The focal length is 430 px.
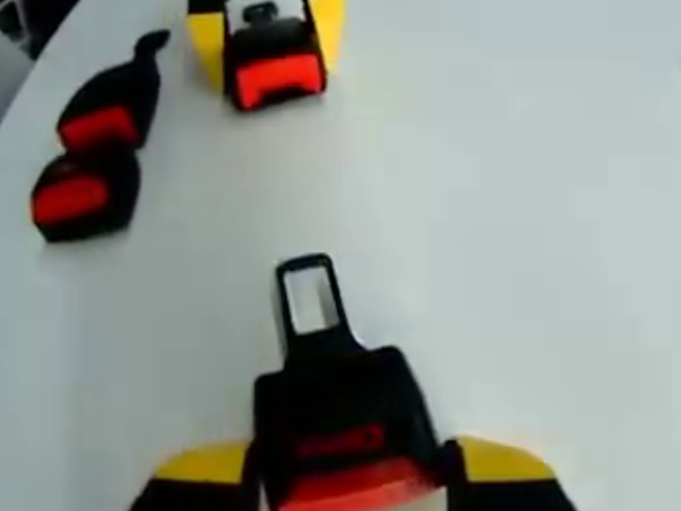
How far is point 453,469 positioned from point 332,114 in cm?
18.1

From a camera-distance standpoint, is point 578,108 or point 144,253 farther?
point 578,108

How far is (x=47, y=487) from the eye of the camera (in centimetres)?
11.7

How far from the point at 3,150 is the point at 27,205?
8.7 cm

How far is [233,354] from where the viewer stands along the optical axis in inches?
5.81

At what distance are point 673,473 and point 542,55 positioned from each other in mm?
268

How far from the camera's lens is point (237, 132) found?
0.702 ft

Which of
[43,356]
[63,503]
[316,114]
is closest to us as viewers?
[63,503]

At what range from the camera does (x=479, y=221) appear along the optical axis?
0.176 metres

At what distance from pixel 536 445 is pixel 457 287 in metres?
0.066

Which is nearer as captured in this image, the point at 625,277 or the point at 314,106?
the point at 625,277

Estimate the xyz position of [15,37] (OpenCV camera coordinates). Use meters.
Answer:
(-1.412, -0.959, 1.278)

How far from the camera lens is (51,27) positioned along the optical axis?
128.6 cm

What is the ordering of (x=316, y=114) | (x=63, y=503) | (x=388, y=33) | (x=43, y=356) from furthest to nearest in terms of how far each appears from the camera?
(x=388, y=33), (x=316, y=114), (x=43, y=356), (x=63, y=503)

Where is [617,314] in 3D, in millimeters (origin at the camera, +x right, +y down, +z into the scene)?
(113, 24, 148)

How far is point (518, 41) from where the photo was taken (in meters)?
0.266

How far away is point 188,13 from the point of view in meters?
0.196

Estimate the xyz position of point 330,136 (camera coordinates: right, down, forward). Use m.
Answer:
(-0.005, -0.060, 0.208)

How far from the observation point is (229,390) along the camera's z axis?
140mm

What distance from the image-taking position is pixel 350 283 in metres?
0.162

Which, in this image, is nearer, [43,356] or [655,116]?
[43,356]

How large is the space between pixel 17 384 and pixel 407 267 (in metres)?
0.175

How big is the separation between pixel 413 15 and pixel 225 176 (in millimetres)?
203
